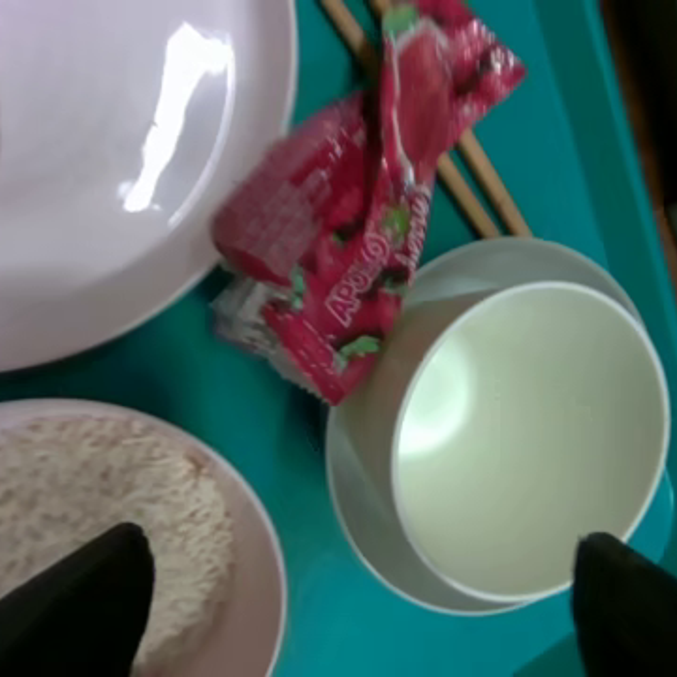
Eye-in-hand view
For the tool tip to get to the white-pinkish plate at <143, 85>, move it sixty-six millimetres to the left, sixty-one millimetres up and one hundred twenty-six millimetres forward.
